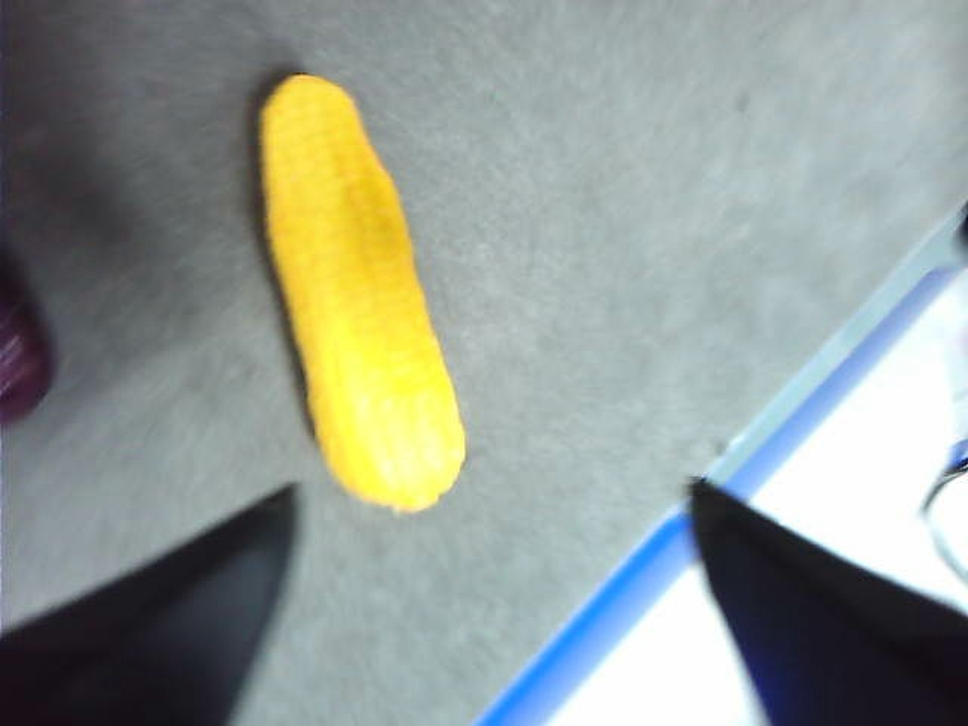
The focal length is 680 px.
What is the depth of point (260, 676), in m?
0.222
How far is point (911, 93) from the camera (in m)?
0.386
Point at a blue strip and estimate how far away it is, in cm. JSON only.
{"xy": [770, 456], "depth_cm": 33.6}
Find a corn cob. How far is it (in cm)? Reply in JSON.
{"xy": [357, 297], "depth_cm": 20.2}
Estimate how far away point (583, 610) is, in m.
0.282
